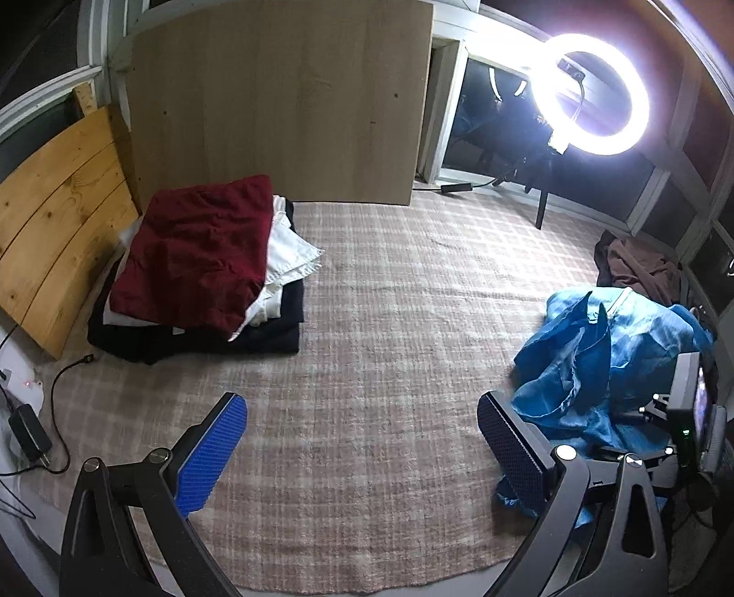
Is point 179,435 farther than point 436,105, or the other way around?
point 436,105

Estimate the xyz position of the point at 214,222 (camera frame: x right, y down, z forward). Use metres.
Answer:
(-0.190, -0.112, 0.312)

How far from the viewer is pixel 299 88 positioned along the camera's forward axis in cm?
35.5

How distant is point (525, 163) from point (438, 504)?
0.777 m

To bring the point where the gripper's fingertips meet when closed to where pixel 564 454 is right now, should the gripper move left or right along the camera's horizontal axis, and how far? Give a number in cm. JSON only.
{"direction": "right", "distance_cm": 5.9}

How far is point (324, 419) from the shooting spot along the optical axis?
0.261m

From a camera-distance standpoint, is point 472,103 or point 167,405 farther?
point 472,103

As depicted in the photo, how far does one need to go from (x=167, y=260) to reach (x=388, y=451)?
1.059ft

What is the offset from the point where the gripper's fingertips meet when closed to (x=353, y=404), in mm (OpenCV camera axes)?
(-9, 60, 144)

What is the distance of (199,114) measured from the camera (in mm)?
351

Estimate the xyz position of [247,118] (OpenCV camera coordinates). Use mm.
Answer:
(-200, -334, 377)

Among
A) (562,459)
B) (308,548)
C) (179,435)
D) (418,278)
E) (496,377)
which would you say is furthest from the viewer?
(418,278)

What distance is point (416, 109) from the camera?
395 millimetres

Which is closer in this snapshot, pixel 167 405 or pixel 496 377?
pixel 167 405

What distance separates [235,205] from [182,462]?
0.354 m

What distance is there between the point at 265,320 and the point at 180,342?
0.111 m

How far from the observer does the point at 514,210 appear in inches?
22.90

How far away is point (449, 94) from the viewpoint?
42.1 centimetres

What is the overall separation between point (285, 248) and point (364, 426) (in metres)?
0.223

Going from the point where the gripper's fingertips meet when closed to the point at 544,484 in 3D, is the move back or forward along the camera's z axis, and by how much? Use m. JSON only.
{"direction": "back", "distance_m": 0.077}

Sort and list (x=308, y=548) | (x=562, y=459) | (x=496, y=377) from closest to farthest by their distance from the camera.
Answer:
(x=562, y=459), (x=308, y=548), (x=496, y=377)

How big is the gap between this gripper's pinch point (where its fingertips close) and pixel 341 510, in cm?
16.5

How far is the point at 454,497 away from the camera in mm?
219

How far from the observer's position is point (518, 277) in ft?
1.391

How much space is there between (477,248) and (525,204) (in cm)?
33.0

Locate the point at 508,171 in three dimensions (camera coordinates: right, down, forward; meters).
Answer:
(0.390, -0.372, 0.615)

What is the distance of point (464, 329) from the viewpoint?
1.133 ft
